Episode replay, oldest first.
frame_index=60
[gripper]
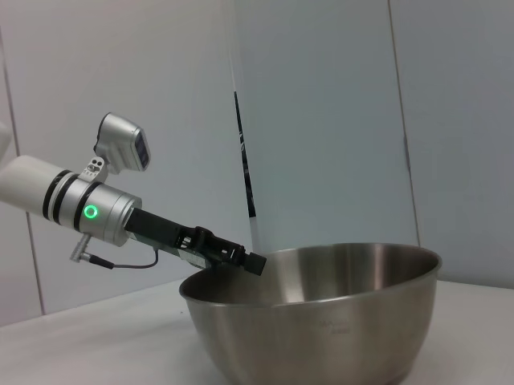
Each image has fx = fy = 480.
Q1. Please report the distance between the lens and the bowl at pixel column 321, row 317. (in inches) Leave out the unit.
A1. 12.9

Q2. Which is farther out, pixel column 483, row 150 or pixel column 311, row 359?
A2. pixel column 483, row 150

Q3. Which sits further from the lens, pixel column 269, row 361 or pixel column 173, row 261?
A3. pixel column 173, row 261

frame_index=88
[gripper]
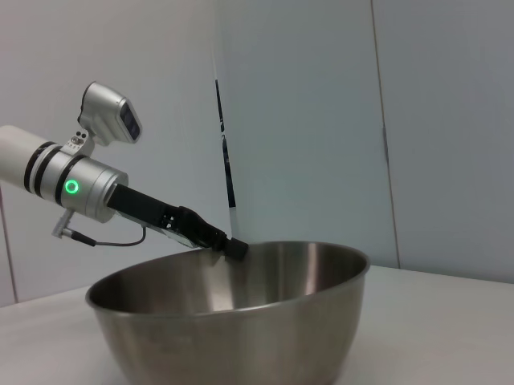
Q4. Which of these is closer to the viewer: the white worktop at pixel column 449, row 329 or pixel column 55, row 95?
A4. white worktop at pixel column 449, row 329

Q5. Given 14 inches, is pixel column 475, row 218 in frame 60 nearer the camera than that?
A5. no

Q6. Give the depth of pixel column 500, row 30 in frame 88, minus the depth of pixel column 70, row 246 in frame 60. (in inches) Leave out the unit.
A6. -9.9

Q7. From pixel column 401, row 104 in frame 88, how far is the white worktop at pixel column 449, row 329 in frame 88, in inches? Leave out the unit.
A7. 12.6

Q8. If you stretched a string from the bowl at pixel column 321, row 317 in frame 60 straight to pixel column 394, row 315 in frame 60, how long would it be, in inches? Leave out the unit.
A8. 2.2

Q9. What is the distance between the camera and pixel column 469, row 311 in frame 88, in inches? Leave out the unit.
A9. 20.2

